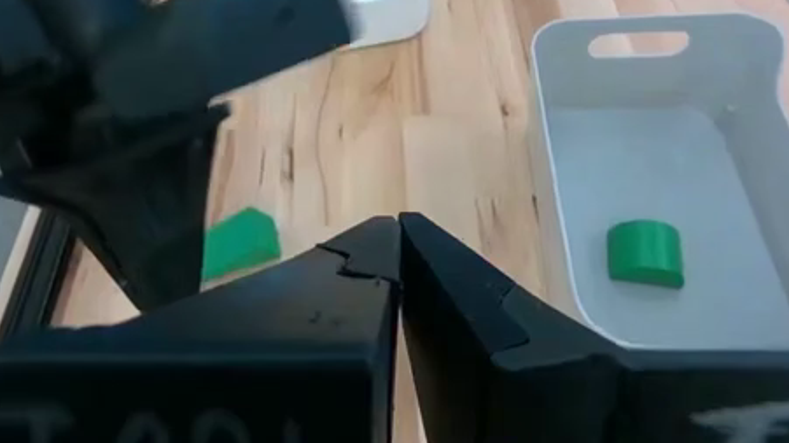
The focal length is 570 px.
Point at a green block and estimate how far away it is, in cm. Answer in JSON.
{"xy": [644, 242], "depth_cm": 31.8}
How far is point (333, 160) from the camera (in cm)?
40.4
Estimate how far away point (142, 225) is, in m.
0.185
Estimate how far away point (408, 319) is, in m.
0.092
